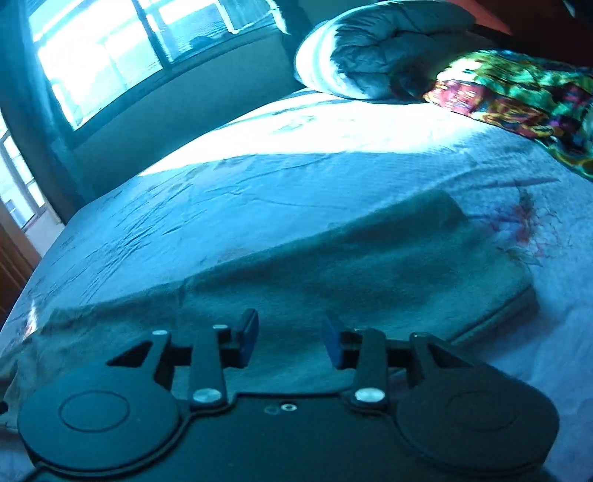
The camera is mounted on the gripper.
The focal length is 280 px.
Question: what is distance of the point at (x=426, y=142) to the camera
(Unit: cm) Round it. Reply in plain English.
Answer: About 35 cm from the camera.

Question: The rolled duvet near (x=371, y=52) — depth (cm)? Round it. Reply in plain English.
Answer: The camera is 52 cm from the rolled duvet near (x=371, y=52).

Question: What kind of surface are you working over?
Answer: A bed with a light sheet

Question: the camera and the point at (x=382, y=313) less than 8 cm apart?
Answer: No.

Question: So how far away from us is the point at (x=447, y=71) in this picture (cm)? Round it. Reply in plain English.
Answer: Roughly 42 cm from the viewpoint.

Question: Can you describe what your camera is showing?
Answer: My dark two-fingered gripper is in front of a folded dark green cloth laid out on a bed, with folded bedding and a colourful patterned cloth at the far side and a bright window at the upper left.

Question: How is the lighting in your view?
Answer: Bright sunlight comes in and overexposes the window and part of the sheet, and the whole picture has a blue-green tint.

